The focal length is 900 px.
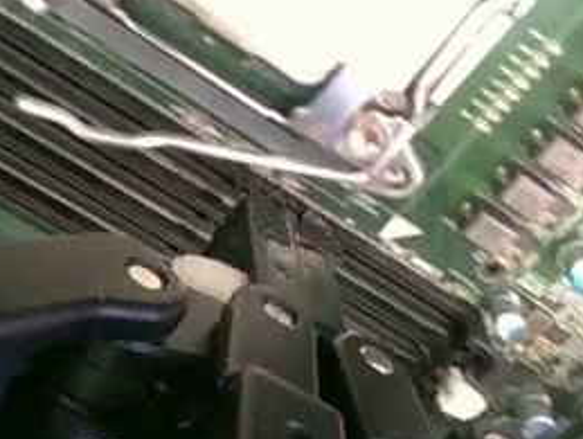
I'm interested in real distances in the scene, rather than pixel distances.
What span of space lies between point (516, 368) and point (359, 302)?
0.044 meters

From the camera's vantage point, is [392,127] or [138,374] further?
[392,127]

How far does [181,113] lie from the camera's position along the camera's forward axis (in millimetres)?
182

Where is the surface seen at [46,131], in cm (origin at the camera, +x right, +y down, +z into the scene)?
(-5.0, -1.8, 18.1)

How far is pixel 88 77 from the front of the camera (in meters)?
0.176

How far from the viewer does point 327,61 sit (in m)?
0.170

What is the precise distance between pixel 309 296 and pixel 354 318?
0.235 ft

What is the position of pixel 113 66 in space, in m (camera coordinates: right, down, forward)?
(-0.035, -0.030, 0.177)

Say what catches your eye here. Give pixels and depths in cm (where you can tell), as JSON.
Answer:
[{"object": "thin silver wire lever", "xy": [228, 154]}, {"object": "cpu cover", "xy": [361, 102], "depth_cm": 17.5}]

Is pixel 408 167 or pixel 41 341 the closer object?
pixel 41 341

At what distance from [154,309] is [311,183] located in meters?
0.090

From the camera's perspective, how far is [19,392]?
102 millimetres

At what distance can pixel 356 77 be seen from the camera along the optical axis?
17.2 cm

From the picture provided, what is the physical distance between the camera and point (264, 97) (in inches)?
7.06

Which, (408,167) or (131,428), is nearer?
(131,428)

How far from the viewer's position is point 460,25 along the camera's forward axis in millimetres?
169

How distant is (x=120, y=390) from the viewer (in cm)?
10.6

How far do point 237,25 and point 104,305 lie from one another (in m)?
0.080
